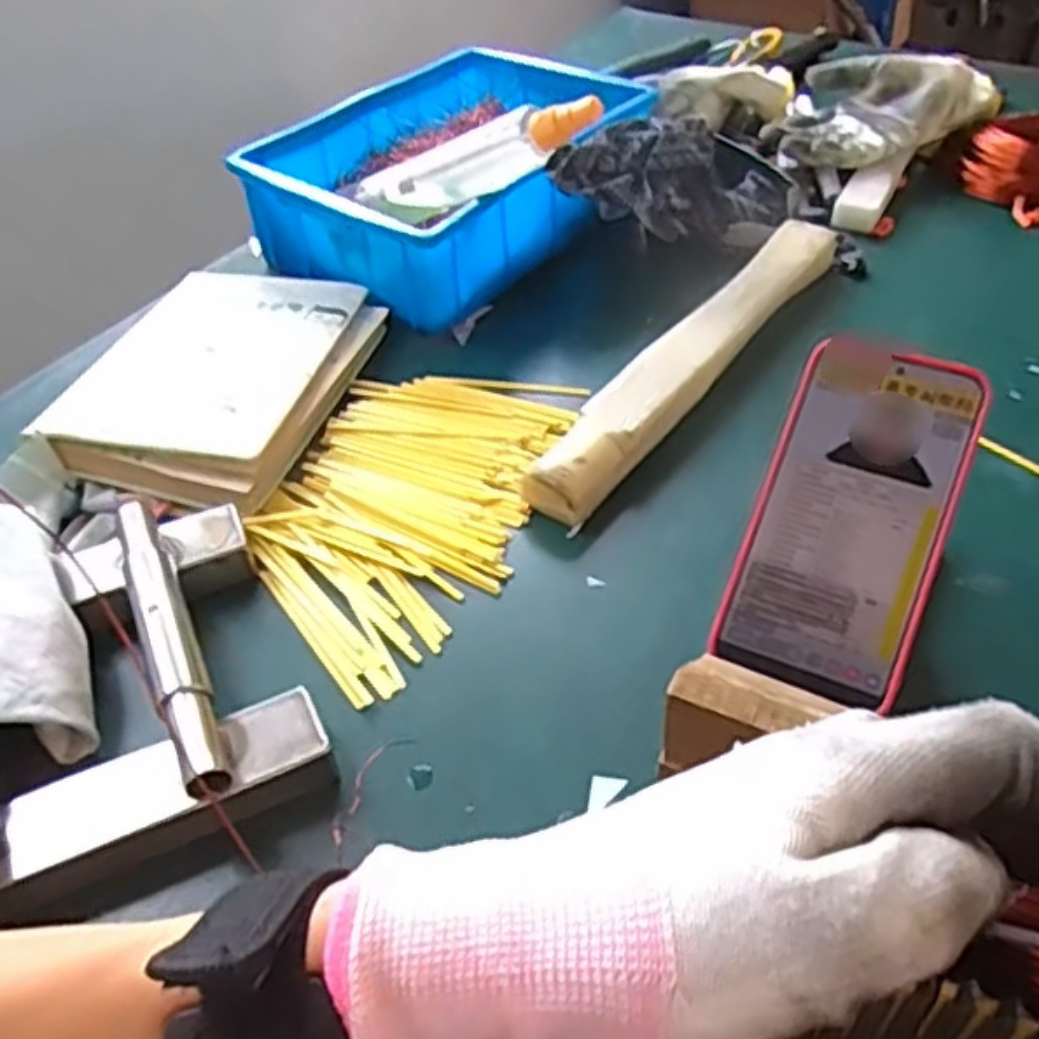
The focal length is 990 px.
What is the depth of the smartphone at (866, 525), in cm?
44.7
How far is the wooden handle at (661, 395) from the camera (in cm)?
63.6
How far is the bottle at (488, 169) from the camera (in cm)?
66.0
